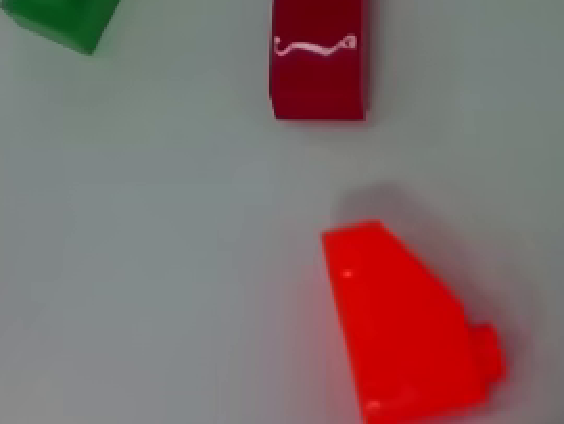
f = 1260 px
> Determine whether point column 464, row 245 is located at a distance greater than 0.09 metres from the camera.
Yes.
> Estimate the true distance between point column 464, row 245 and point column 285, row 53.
0.044 metres.
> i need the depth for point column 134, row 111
0.223 metres.
